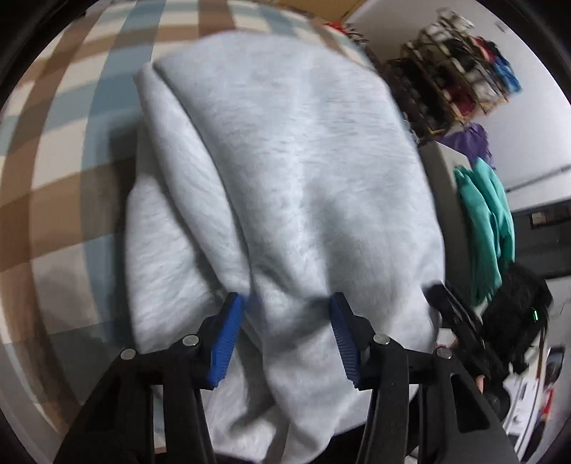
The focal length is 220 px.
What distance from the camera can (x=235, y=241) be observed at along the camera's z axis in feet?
0.35

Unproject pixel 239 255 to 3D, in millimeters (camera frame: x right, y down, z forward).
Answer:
(-24, 7, 109)

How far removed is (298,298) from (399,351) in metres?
0.06

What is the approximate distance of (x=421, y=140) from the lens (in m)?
1.04

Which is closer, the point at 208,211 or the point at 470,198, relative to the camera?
the point at 208,211

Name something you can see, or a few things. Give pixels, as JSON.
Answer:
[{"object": "shoe rack", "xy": [460, 71]}, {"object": "checked bed cover", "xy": [54, 161]}, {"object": "light grey garment", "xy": [286, 161]}]

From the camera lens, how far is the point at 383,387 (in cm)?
4.8

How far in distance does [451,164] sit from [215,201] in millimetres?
457

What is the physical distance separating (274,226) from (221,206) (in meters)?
0.03

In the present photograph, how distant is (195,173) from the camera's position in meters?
0.10

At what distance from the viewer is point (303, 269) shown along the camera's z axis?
11.0 cm

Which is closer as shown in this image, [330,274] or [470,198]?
[330,274]

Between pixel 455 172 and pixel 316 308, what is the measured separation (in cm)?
42.1

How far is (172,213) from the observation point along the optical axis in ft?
0.34

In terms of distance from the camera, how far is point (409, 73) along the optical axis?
0.93 m

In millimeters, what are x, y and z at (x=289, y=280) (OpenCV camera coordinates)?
(1, 20, 109)

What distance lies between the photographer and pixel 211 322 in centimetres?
8.1
